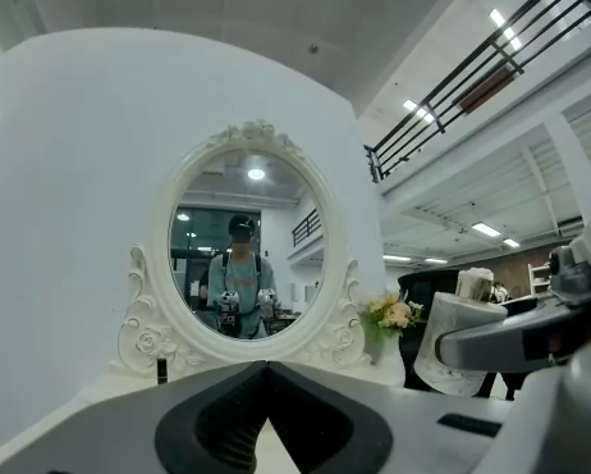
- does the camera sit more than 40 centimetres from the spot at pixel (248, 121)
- yep
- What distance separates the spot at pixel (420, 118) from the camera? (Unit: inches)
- It's 110.6 inches away.
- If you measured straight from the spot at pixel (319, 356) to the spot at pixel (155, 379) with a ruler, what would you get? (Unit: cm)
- That's roughly 41.9 centimetres.
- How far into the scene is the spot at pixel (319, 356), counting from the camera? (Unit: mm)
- About 459 millimetres.
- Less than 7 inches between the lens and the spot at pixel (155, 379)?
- nope
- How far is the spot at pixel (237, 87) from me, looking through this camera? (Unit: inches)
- 25.9 inches or so.
